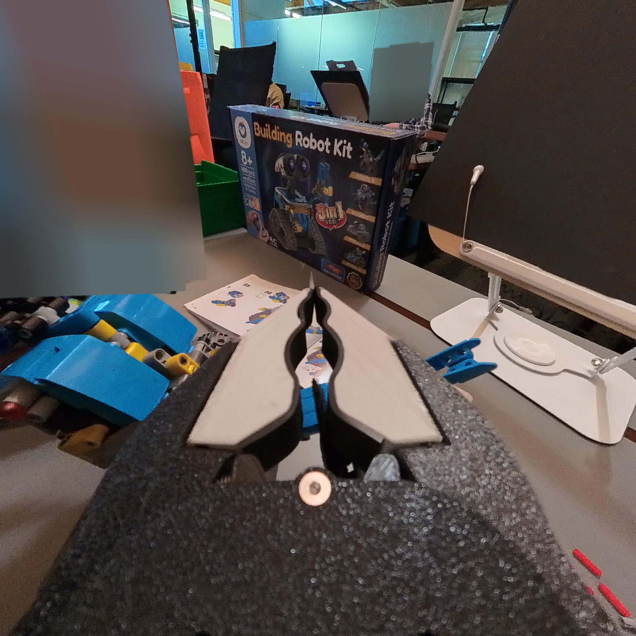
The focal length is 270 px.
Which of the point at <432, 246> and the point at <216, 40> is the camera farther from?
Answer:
The point at <216, 40>.
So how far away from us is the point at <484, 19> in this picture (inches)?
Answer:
Approximately 123.6 inches.
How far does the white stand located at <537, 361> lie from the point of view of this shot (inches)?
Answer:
Approximately 13.5 inches.
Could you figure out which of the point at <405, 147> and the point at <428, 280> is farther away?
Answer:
The point at <428, 280>.
